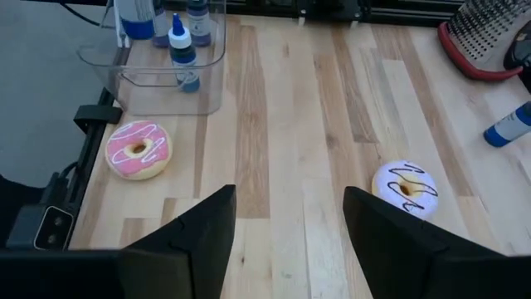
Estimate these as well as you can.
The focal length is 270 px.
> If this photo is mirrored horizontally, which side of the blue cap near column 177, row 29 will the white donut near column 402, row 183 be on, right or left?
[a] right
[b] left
[b]
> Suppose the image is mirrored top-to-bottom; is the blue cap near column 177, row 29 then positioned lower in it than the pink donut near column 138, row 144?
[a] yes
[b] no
[a]
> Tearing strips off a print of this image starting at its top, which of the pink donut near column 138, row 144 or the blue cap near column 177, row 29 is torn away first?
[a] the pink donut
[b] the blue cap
[b]
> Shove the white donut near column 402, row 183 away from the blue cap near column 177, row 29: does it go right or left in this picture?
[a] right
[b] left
[a]
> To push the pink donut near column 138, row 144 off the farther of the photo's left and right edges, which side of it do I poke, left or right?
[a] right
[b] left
[b]
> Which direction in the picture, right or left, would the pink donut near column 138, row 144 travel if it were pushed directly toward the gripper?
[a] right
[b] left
[a]
